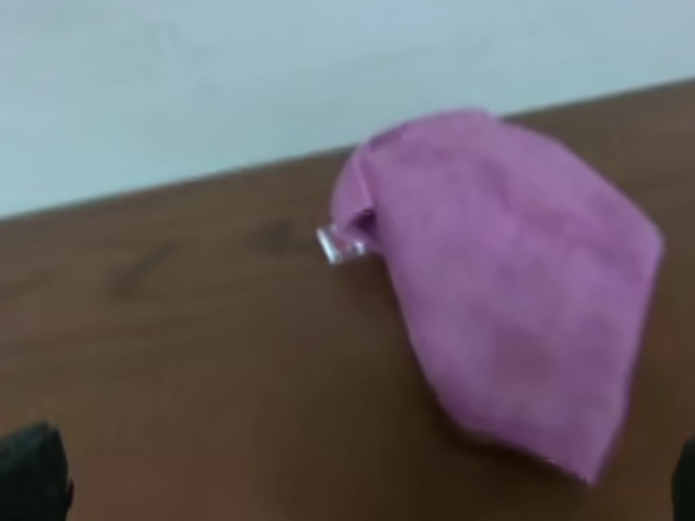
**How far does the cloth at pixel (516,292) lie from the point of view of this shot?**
13.5 in.

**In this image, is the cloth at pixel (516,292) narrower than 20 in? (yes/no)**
Yes.

